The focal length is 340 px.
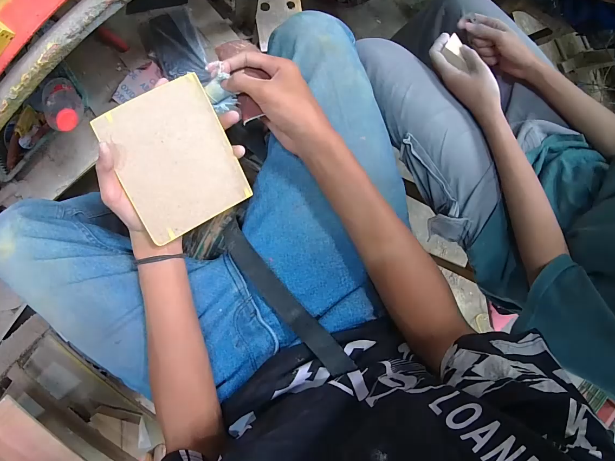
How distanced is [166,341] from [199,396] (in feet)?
0.223

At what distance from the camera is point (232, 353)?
1.127ft

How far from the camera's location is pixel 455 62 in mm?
396

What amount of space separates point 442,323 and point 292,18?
0.374 metres

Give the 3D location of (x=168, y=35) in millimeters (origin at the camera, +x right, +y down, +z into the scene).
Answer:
(-232, -377, 511)

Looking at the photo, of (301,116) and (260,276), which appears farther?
(260,276)

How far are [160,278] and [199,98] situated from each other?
18.2cm

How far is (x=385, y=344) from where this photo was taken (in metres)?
0.324

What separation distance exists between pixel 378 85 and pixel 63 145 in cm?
57.3

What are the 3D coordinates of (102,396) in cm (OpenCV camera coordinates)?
(-42.6, 35.2, 54.8)

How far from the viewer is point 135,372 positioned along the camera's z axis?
31.7 centimetres

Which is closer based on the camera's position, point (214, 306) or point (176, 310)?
point (176, 310)

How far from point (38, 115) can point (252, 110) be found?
0.469 metres

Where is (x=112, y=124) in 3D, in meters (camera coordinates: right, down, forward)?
(-0.169, -0.103, 0.253)

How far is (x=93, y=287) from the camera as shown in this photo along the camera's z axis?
0.970 feet

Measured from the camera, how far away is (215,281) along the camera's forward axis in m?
0.355

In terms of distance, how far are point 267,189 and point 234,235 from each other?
62 mm

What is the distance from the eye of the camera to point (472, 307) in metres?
1.201

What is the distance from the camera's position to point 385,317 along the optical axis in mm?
352

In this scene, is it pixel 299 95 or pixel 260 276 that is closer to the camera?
pixel 299 95

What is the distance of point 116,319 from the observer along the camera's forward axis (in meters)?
0.303
